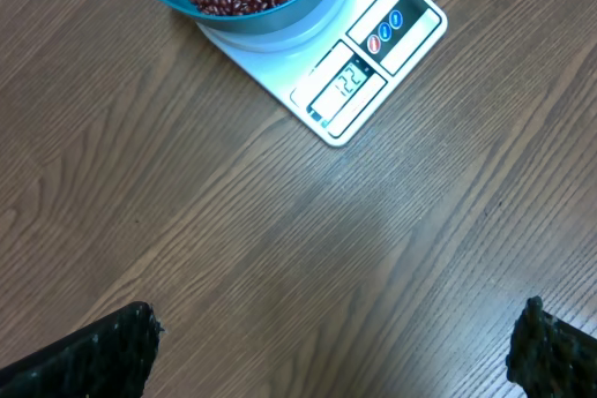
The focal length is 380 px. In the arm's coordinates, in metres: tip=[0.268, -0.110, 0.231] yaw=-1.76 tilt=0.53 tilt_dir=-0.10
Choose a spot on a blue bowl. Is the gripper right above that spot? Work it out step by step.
Blue bowl: at (265, 22)
Where the gripper would land: (352, 248)
Gap right in the image: about -0.061 m
Gap up in the image: about 0.163 m
Image right, in the arm's axes = (cos(yaw), sin(yaw)) = (cos(-1.76), sin(-1.76)) = (-0.188, -0.982)
Image up, in the arm's axes = (-sin(yaw), cos(yaw)) = (0.982, -0.188)
Move = gap right * image right + gap up * image up = -0.061 * (-0.188, -0.982) + 0.163 * (0.982, -0.188) = (0.172, 0.029) m
Goal = tip + move = (0.268, -0.110) + (0.172, 0.029) = (0.440, -0.081) m
Distance to move = sqrt(0.172^2 + 0.029^2) = 0.174 m
Lined up (within 0.02 m)? 0.174 >= 0.02, so no
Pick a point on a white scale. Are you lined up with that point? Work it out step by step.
White scale: at (331, 64)
Where the gripper would land: (352, 248)
Gap right in the image: about -0.018 m
Gap up in the image: about 0.157 m
Image right, in the arm's axes = (cos(yaw), sin(yaw)) = (cos(-1.76), sin(-1.76)) = (-0.188, -0.982)
Image up, in the arm's axes = (-sin(yaw), cos(yaw)) = (0.982, -0.188)
Move = gap right * image right + gap up * image up = -0.018 * (-0.188, -0.982) + 0.157 * (0.982, -0.188) = (0.158, -0.012) m
Goal = tip + move = (0.268, -0.110) + (0.158, -0.012) = (0.426, -0.122) m
Distance to move = sqrt(0.158^2 + (-0.012)^2) = 0.158 m
Lined up (within 0.02 m)? 0.158 >= 0.02, so no
